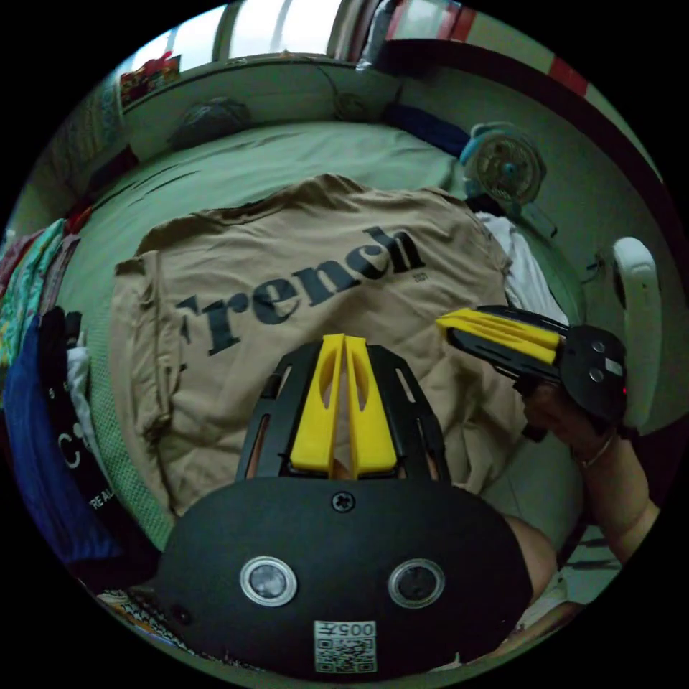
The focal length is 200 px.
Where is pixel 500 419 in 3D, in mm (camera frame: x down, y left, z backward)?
(127, -285, -297)

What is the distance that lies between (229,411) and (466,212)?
66.9 centimetres

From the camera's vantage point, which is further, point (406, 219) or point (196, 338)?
point (406, 219)

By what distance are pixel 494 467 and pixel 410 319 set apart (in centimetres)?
32.5

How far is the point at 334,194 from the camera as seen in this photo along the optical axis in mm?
417

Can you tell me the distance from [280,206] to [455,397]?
0.53m

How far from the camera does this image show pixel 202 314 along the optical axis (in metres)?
0.28

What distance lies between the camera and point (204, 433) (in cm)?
22.8

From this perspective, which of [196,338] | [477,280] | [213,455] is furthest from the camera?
[477,280]

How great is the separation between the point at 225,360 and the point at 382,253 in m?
0.33

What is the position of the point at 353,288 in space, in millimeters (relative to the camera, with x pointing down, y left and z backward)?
(-103, -10, -320)

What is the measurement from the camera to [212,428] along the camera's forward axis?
232 mm

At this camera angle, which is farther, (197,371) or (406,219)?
(406,219)

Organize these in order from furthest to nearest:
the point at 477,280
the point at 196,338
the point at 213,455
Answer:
the point at 477,280, the point at 196,338, the point at 213,455

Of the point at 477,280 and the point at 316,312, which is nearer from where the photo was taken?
the point at 316,312

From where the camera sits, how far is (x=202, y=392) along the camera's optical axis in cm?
24.2

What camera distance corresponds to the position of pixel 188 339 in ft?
0.86

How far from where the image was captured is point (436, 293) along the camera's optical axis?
370 millimetres

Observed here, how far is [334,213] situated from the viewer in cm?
41.5

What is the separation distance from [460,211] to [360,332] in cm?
42.8

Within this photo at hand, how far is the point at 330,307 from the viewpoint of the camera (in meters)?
0.30

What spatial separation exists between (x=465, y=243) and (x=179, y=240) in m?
0.64

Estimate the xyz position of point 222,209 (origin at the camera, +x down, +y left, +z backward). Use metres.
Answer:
(-0.314, 0.280, -0.332)
